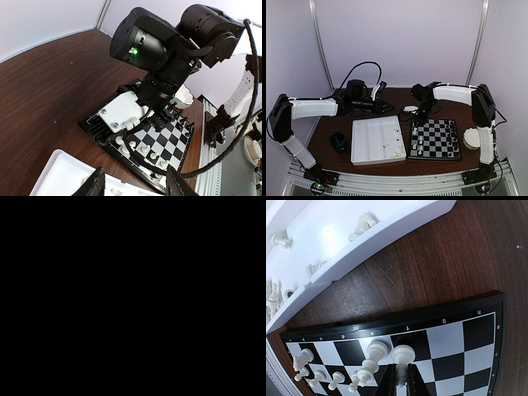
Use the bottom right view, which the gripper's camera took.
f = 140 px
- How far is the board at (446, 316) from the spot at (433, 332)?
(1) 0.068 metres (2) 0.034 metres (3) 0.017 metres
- (3)
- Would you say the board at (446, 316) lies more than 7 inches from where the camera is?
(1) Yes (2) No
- (2)
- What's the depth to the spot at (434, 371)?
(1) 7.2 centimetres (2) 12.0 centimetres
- (2)
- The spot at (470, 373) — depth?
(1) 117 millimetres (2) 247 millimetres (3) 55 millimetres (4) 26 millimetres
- (1)
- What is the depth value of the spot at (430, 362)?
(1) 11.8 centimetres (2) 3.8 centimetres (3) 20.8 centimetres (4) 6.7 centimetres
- (1)
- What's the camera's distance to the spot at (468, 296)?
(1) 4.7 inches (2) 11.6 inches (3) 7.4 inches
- (1)
